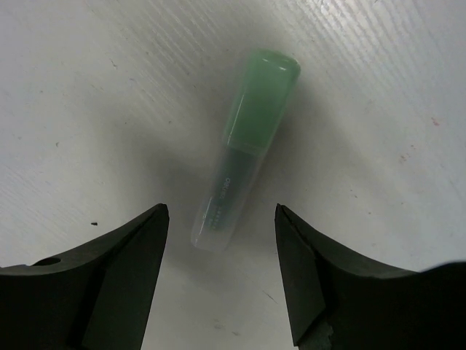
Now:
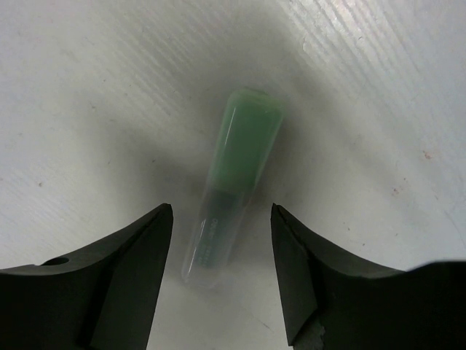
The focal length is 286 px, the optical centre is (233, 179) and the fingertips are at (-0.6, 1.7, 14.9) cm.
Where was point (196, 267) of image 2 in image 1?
[206, 229]
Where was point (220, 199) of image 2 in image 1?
[234, 157]
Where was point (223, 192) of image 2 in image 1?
[237, 151]
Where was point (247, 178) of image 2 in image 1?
[261, 136]
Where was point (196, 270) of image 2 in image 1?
[206, 233]
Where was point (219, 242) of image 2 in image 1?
[232, 201]
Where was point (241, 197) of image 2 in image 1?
[254, 156]
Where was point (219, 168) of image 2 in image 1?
[234, 124]
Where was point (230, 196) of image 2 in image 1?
[244, 154]
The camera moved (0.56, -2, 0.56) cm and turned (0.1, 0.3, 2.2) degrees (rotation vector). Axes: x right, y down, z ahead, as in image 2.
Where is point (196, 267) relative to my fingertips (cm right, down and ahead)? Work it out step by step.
Same point in image 1: (206, 229)
Lens distortion: small
With the camera's turn undone = (206, 229) rotated by (-0.1, -0.3, -2.2) degrees = (206, 231)
Parallax in y = 231 − 267 = -36 px
Pixels from centre = 231 − 179 = 52 px
Depth = (focal length × move down − pixels from centre × move ahead) ÷ parallax = (286 × (-2) − 52 × 0.56) ÷ (-36) = (-572 − 29.12) ÷ (-36) = -601.12 ÷ (-36) = 16.7 cm
Right of the camera = (x − centre x) × depth ÷ focal length = (196 − 233) × 16.7 ÷ 286 = -2.2 cm
Down from the camera = (y − centre y) × depth ÷ focal length = (267 − 179) × 16.7 ÷ 286 = 5.1 cm
Offset = (right, down, depth) − fingertips = (-2.2, 5.1, 16.7) − (-0.6, 1.7, 14.9) = (-1.6, 3.4, 1.8) cm
Between the fingers? no
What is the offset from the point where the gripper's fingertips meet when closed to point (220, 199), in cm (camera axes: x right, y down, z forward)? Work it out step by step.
Same point in image 1: (234, 157)
Lens distortion: small
With the camera's turn undone = (234, 157) rotated by (-0.1, -0.3, -2.2) degrees = (232, 158)
Parallax in y = 158 − 199 = -41 px
Pixels from centre = 158 − 179 = -21 px
Depth = (focal length × move down − pixels from centre × move ahead) ÷ parallax = (286 × (-2) − (-21) × 0.56) ÷ (-41) = (-572 − (-11.76)) ÷ (-41) = -560.24 ÷ (-41) = 13.7 cm
Right of the camera = (x − centre x) × depth ÷ focal length = (220 − 233) × 13.7 ÷ 286 = -0.6 cm
Down from the camera = (y − centre y) × depth ÷ focal length = (199 − 179) × 13.7 ÷ 286 = 1.0 cm
Offset = (right, down, depth) − fingertips = (-0.6, 1.0, 13.7) − (-0.6, 1.7, 14.9) = (0.0, -0.7, -1.2) cm
Between the fingers? maybe
